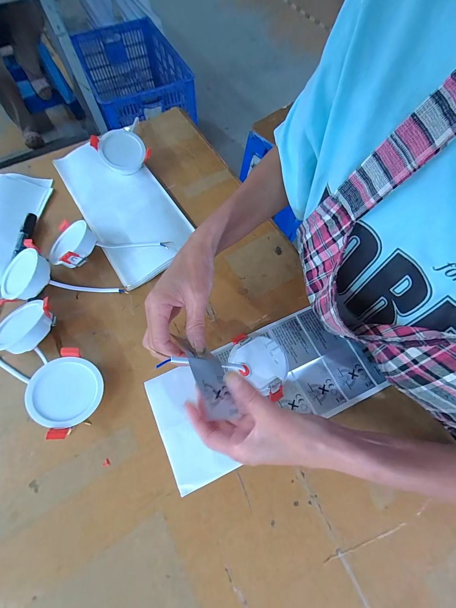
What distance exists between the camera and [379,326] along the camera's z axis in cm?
21.0

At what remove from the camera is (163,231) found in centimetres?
39.2

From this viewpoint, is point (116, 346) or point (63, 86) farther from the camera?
point (63, 86)

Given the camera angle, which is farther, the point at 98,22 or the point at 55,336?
the point at 98,22

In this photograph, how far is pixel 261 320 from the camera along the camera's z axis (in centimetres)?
35.2

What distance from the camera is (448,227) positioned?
159 millimetres

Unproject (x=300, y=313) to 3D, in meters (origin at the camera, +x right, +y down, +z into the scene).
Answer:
(0.097, 0.013, 0.351)

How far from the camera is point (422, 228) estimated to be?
0.555ft

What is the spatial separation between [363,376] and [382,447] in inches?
3.72

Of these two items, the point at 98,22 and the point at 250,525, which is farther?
the point at 98,22

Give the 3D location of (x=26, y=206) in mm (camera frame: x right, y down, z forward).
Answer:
(-320, -155, 413)

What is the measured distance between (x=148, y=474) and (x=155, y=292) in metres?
0.198

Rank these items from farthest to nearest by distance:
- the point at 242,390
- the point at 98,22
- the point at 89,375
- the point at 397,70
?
the point at 98,22 → the point at 89,375 → the point at 242,390 → the point at 397,70

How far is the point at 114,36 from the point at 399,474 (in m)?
2.458

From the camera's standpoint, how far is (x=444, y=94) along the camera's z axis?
0.138 metres

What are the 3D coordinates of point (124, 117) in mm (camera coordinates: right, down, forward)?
(-545, -984, 1370)

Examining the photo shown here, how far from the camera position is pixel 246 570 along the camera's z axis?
249mm

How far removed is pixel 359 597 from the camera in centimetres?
24.5

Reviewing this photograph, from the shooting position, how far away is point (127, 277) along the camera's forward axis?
0.368 metres

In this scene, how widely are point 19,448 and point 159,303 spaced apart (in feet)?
0.781

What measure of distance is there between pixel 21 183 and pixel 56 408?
0.379 metres

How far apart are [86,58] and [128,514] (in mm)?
2322

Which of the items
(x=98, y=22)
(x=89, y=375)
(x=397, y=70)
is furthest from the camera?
(x=98, y=22)
